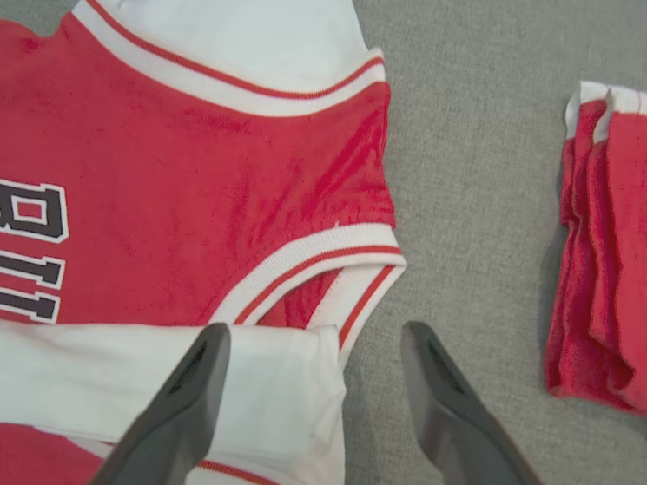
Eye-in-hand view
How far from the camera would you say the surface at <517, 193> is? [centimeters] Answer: 20.9 cm.
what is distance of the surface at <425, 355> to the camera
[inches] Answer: 3.7 in.
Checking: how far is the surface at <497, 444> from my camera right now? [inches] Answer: 2.8 in.
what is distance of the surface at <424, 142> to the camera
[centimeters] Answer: 21.5 cm.
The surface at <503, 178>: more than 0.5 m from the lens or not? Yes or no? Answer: No.
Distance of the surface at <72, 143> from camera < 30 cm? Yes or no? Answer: Yes.
